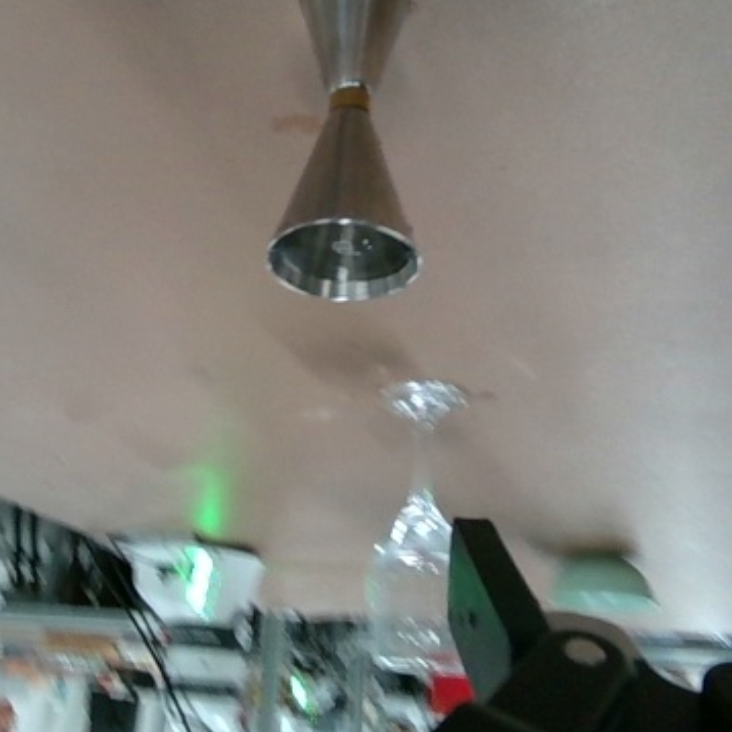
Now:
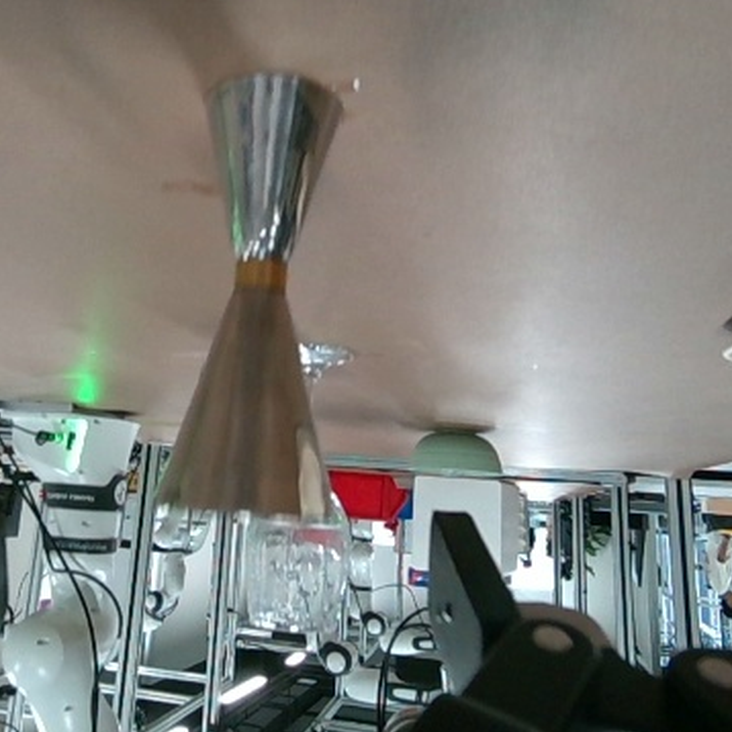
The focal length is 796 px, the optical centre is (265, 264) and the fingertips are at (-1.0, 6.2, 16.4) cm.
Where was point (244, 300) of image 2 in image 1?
[338, 117]
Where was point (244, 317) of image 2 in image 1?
[338, 132]
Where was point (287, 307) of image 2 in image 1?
[372, 130]
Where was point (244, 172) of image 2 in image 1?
[333, 35]
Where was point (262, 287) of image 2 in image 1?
[351, 105]
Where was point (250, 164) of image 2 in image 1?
[338, 28]
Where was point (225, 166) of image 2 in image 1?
[320, 40]
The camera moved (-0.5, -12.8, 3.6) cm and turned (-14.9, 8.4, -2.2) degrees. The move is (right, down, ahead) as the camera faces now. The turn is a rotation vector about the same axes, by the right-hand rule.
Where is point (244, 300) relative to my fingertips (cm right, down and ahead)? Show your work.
In image 1: (338, 117)
Lens distortion: small
Without the rotation = (338, 117) rotated by (14.9, -8.4, 2.2) degrees = (232, -112)
Parallax in y = -112 - 300 = -412 px
Pixels from centre = -112 - 264 = -376 px
Depth = (focal length * move down - pixels from centre * move ahead) / parallax = (796 * (-12.8) - (-376) * 3.6) / (-412) = (-10188.8 - (-1353.6)) / (-412) = -8835.2 / (-412) = 21.4 cm
Right of the camera = (x - centre x) * depth / focal length = (244 - 265) * 21.4 / 796 = -0.6 cm
Down from the camera = (y - centre y) * depth / focal length = (300 - 264) * 21.4 / 796 = 1.0 cm
From the fingertips = (right, down, depth) - fingertips = (-0.6, 1.0, 21.4) - (-1.0, 6.2, 16.4) = (0.4, -5.2, 5.0) cm
Would the fingertips close on that exact spot? no
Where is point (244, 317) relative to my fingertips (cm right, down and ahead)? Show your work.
In image 1: (338, 132)
Lens distortion: small
Without the rotation = (338, 132) rotated by (14.9, -8.4, 2.2) degrees = (231, -94)
Parallax in y = -94 - 317 = -411 px
Pixels from centre = -94 - 264 = -358 px
Depth = (focal length * move down - pixels from centre * move ahead) / parallax = (796 * (-12.8) - (-358) * 3.6) / (-411) = (-10188.8 - (-1288.8)) / (-411) = -8900 / (-411) = 21.7 cm
Right of the camera = (x - centre x) * depth / focal length = (244 - 265) * 21.7 / 796 = -0.6 cm
Down from the camera = (y - centre y) * depth / focal length = (317 - 264) * 21.7 / 796 = 1.4 cm
From the fingertips = (right, down, depth) - fingertips = (-0.6, 1.4, 21.7) - (-1.0, 6.2, 16.4) = (0.4, -4.8, 5.3) cm
Would the fingertips close on that exact spot? no
